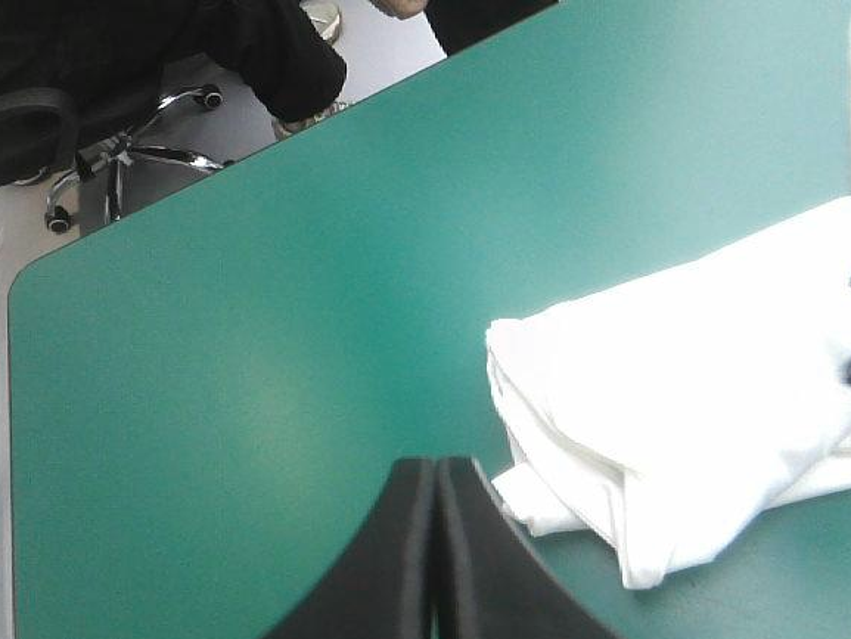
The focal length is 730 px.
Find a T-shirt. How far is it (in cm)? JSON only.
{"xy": [690, 415], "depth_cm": 44.4}
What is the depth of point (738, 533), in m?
0.411
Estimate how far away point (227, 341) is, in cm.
57.9
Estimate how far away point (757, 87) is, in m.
0.534
